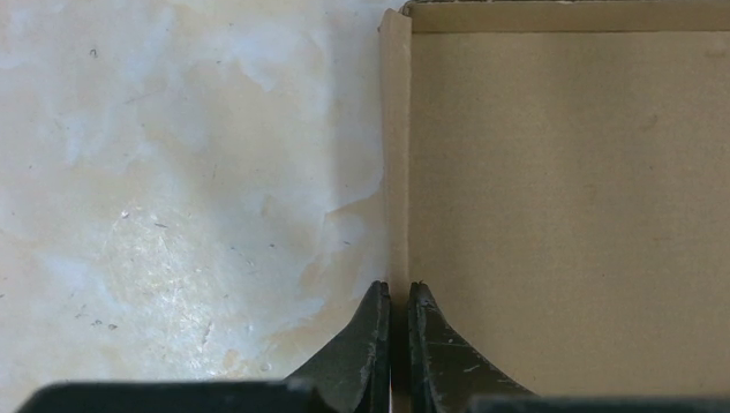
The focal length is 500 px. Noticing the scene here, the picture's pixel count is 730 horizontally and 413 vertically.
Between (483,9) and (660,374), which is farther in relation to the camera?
(660,374)

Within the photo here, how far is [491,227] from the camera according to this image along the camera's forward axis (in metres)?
0.155

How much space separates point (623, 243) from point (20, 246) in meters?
0.187

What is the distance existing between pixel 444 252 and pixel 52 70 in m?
0.124

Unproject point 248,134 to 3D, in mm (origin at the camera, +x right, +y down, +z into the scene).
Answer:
(-34, -21, 150)

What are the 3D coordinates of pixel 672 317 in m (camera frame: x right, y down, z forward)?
(0.106, 0.038, 0.162)

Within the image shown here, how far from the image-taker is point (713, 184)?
15.4 cm

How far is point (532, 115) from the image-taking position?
15.0cm

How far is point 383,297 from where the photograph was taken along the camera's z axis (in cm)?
12.9

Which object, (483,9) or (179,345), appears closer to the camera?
(483,9)

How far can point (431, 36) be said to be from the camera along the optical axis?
146 millimetres

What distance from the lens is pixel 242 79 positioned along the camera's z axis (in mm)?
148

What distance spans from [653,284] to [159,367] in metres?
0.165

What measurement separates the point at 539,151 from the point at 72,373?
0.163 meters

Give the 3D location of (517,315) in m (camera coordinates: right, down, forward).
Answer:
(0.051, 0.036, 0.160)

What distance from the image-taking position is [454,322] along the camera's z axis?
0.160 meters

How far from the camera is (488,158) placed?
0.152m

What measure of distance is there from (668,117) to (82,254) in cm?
18.5

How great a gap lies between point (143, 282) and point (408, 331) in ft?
0.308

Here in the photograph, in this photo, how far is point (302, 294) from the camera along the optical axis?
0.523 ft
